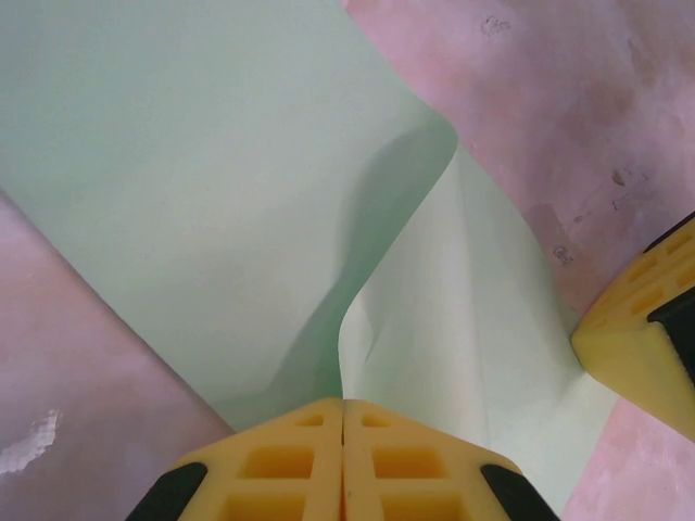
lens-to-surface at 547,116 distance (centimeters): 14.6
farther from viewpoint the surface at 476,475 vs the surface at 393,18: surface at 393,18
which nearer the surface at 433,77 or the surface at 210,94: surface at 210,94
depth of the surface at 349,77 (centimeters): 11.7
the surface at 553,254 depth value (centimeters): 13.7
